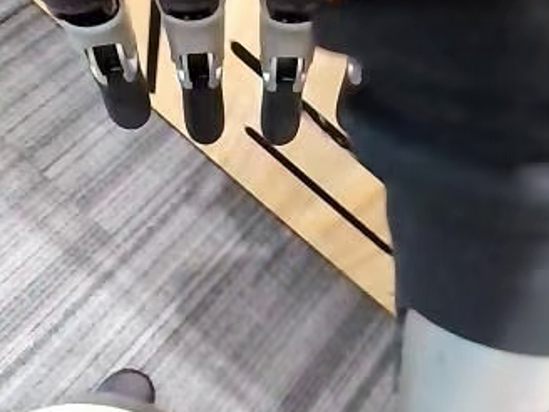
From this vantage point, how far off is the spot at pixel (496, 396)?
The camera is 8cm from the spot at pixel (496, 396).
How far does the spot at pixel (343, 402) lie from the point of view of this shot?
Approximately 62cm.
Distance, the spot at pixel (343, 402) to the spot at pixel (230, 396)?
15cm
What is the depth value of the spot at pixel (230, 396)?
Roughly 59cm.
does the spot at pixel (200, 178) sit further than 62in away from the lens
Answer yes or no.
No.
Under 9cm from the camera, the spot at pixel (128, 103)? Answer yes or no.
No.
